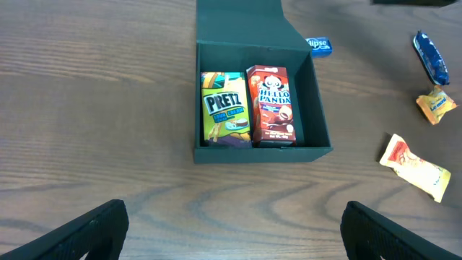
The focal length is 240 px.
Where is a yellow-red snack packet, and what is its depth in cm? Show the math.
Position in the image: (435, 103)
Opposite edges: (424, 113), (445, 94)
Size in pixels = sqrt((445 - 424)^2 + (113 - 94)^2) = 28 px
Actual size ≈ 5.5 cm
Depth = focal length * actual size / size in pixels = 240 * 5.5 / 28 = 47.1 cm
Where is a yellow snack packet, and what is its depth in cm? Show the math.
Position in the image: (422, 173)
Opposite edges: (387, 148), (445, 187)
Size in pixels = sqrt((445 - 387)^2 + (187 - 148)^2) = 70 px
Actual size ≈ 12.2 cm
Depth = focal length * actual size / size in pixels = 240 * 12.2 / 70 = 41.8 cm
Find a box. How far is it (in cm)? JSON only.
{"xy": [247, 36], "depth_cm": 41.4}
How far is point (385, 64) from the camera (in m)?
0.531
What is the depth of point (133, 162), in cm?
37.0
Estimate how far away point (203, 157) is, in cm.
35.0
